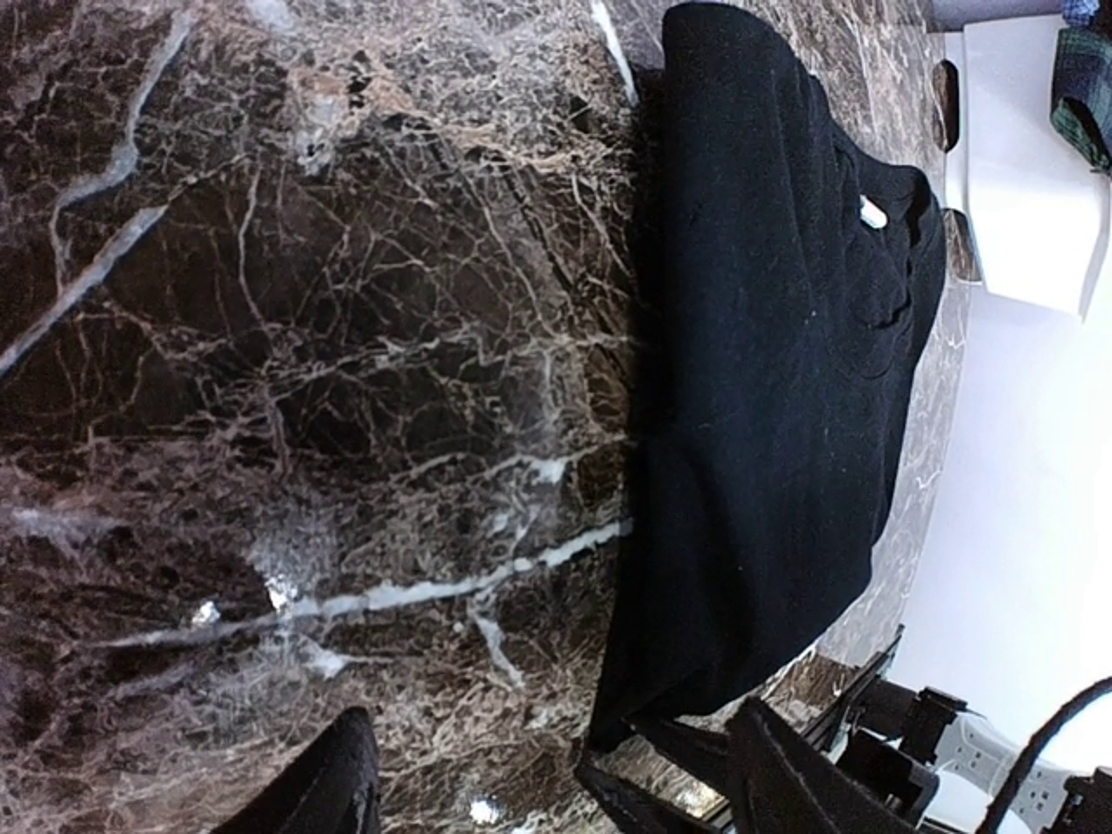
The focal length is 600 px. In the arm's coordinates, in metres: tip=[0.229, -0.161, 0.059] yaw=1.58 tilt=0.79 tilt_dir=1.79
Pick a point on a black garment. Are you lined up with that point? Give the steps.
Black garment: pixel (782, 348)
Going straight down, the gripper lands at: (401, 621)
Error right in the picture ≈ 0.134 m
Error up in the picture ≈ 0.048 m
Picture right, in the arm's axes = (cos(yaw), sin(yaw)) = (cos(1.58), sin(1.58)) = (-0.009, 1.000)
Picture up, in the arm's axes = (-sin(yaw), cos(yaw)) = (-1.000, -0.009)
Move = error right × picture right + error up × picture up = 0.134 × (-0.009, 1.000) + 0.048 × (-1.000, -0.009) = (-0.049, 0.134) m
Goal = tip + move = (0.229, -0.161) + (-0.049, 0.134) = (0.180, -0.027) m
Distance to move = √((-0.049)² + 0.134²) = 0.143 m
Lined up (within 0.02 m)? 0.143 ≥ 0.02, so no
